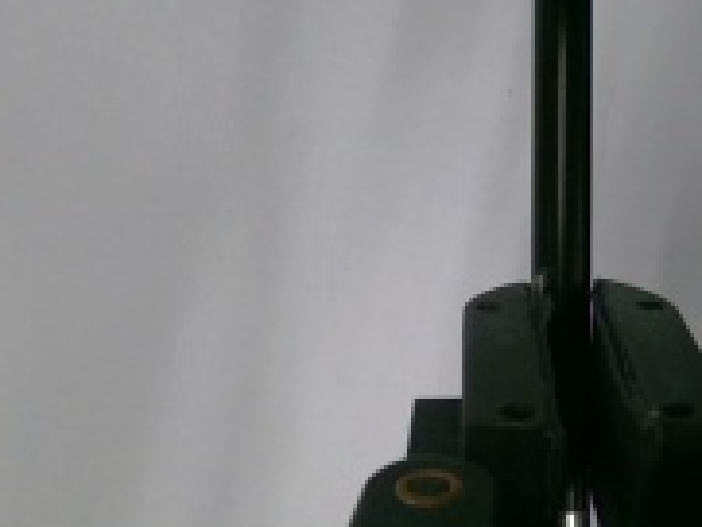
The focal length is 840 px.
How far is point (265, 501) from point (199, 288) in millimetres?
51

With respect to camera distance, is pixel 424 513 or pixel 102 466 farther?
pixel 102 466

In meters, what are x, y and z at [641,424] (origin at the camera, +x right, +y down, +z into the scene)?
(0.026, 0.014, 0.072)

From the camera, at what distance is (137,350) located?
199 mm

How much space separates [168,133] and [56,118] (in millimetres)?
25

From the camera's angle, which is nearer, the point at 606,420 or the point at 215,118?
the point at 606,420

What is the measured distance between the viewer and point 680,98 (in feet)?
0.638

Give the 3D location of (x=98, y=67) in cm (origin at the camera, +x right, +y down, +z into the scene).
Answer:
(-5.6, -4.4, 20.3)

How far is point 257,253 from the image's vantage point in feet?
0.651

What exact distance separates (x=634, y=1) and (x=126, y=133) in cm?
12.2

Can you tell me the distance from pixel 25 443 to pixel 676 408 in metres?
0.164

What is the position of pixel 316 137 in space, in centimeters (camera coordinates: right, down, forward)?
(-0.7, -2.9, 19.9)

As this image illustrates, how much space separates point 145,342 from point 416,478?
0.139 metres

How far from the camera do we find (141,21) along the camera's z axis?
0.666ft

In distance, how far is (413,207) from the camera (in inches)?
7.75

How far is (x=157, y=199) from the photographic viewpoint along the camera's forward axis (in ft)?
0.658

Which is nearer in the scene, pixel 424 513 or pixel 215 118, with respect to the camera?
pixel 424 513

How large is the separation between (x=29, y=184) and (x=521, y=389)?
0.154 metres

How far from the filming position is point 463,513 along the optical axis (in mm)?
64

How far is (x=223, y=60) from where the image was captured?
0.201m

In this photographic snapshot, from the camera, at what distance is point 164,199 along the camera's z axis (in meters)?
0.200
